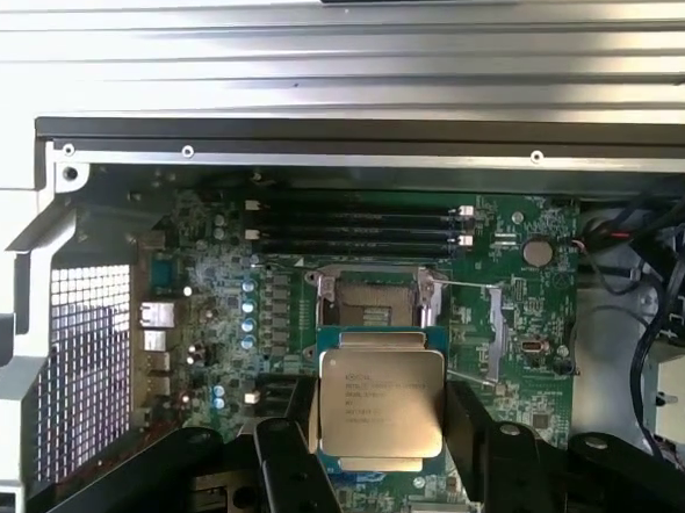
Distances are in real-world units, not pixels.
[request] Determine the distance from pixel (124, 50) to pixel (428, 79). Tell me briefly.
[reply] Approximately 240 millimeters.
[request] Work out how far pixel (428, 79) is from the camera's viewpoint. Tell me briefly.
[reply] Looks like 349 millimeters.
[request] Camera distance of pixel (506, 56)? Tell me briefly.
[reply] 345 millimeters, roughly.
[request] Which would the camera see as farther away: pixel (512, 175) or pixel (667, 127)? Answer in a sentence.
[reply] Pixel (512, 175) sits farther back.
[request] From where this photo was taken, how far away is pixel (124, 50)? Tell me briefly.
[reply] 361 millimeters.
[request] How far apart are pixel (506, 56) and pixel (667, 127) in real space, point to point? Answer in a sentence.
[reply] I get 200 millimeters.
